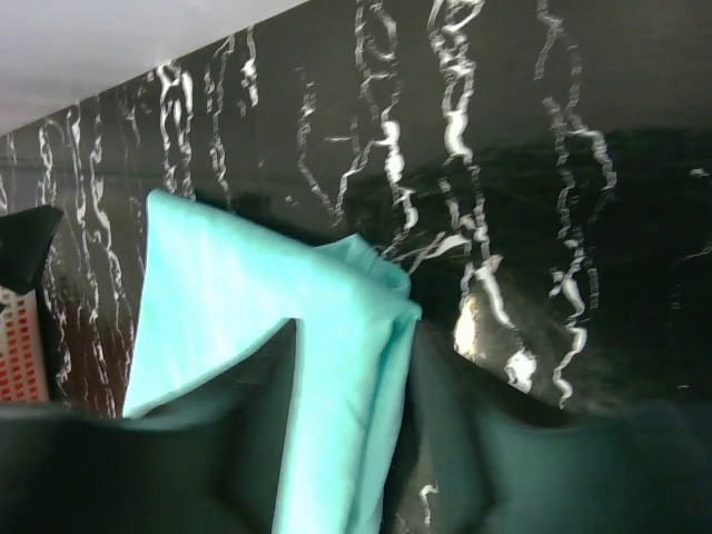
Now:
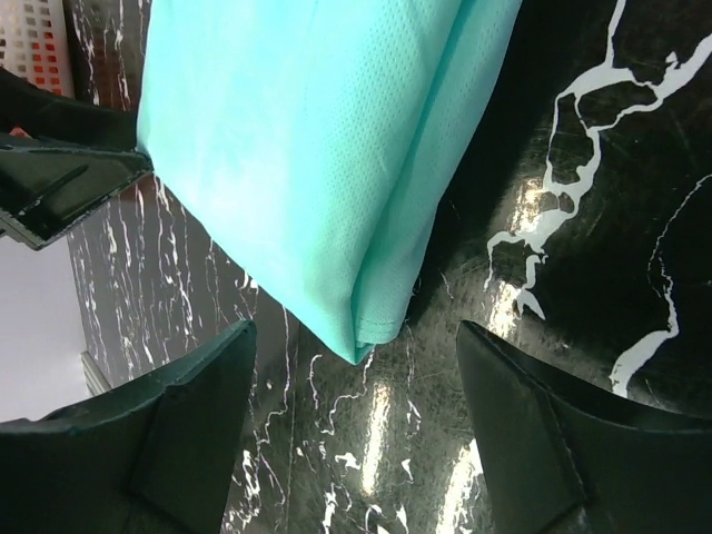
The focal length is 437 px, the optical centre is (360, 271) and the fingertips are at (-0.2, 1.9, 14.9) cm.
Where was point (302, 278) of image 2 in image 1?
out of view
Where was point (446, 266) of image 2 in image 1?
[398, 508]
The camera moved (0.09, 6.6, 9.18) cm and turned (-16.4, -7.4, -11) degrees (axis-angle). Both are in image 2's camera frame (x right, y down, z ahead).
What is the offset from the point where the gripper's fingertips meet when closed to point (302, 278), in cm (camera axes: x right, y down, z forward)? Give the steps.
Same point in image 1: out of view, so can't triangulate
Depth by eye ≈ 16.5 cm
Right of the camera = (x − centre x) × depth / focal length = (302 − 360) × 16.5 / 437 = -2.2 cm
Down from the camera = (y − centre y) × depth / focal length = (278 − 271) × 16.5 / 437 = 0.3 cm
Offset = (right, down, depth) − fingertips = (-2.2, 0.3, 16.5) − (-0.2, 1.9, 14.9) = (-2.0, -1.6, 1.6) cm
Between the fingers? no
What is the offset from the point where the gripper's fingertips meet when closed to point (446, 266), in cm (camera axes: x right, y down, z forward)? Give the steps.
Same point in image 1: (398, 508)
Lens distortion: small
Without the rotation = (398, 508) rotated by (16.4, 7.4, 11) degrees = (418, 375)
Shift in y = 375 − 266 = 109 px
Pixels from centre = 375 − 271 = 104 px
Depth = (focal length × move down − pixels from centre × move ahead) / shift = (437 × 6.6 − 104 × 9.18) / 109 = (2884.2 − 954.72) / 109 = 1929.48 / 109 = 17.7 cm
Right of the camera = (x − centre x) × depth / focal length = (446 − 360) × 17.7 / 437 = 3.5 cm
Down from the camera = (y − centre y) × depth / focal length = (266 − 271) × 17.7 / 437 = -0.2 cm
Offset = (right, down, depth) − fingertips = (3.5, -0.2, 17.7) − (-0.2, 1.9, 14.9) = (3.7, -2.1, 2.8) cm
Between the fingers? no
